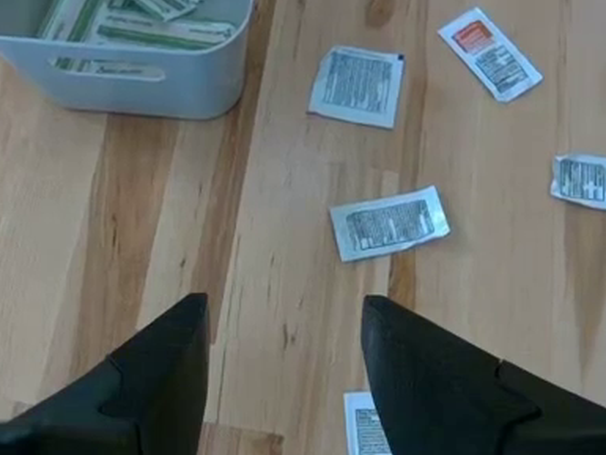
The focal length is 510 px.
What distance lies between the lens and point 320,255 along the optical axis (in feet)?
0.937

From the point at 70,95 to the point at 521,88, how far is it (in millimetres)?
265

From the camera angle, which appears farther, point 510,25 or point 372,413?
point 510,25

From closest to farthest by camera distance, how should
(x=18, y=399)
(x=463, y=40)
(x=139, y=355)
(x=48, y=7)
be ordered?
(x=139, y=355) < (x=18, y=399) < (x=48, y=7) < (x=463, y=40)

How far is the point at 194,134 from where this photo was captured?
298 mm

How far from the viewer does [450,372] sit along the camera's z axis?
0.074m

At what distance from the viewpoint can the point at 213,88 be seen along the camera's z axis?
0.874ft

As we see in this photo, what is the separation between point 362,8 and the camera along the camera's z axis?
328 millimetres

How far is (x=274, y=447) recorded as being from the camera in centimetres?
25.8

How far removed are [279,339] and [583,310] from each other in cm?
16.4

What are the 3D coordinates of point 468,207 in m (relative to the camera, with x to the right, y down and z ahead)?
(0.092, -0.011, 0.299)

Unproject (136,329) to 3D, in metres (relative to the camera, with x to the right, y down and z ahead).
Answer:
(-0.091, 0.056, 0.268)

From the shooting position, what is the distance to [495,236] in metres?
0.296

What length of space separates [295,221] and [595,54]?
0.697ft

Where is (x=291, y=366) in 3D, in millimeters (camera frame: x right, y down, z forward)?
(-7, 73, 269)

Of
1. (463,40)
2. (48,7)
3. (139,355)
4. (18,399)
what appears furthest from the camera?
(463,40)

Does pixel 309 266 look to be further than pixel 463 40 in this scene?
No

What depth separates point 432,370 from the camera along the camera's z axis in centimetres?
7.8

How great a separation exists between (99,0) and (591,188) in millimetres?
310

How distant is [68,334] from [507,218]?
252 mm

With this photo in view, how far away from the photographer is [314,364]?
0.271 meters

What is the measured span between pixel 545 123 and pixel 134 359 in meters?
0.307

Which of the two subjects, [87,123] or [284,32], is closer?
[87,123]
